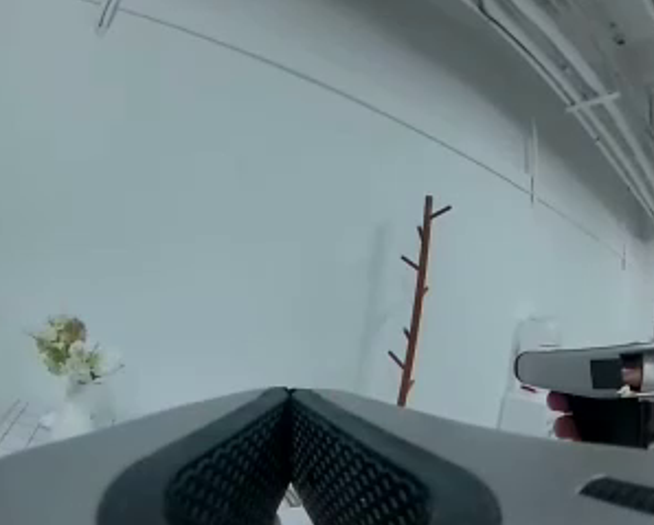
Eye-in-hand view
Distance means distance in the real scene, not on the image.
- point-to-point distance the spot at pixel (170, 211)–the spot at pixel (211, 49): 2.1 ft
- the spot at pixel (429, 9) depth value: 5.6 ft
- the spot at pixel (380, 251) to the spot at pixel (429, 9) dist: 5.4 ft
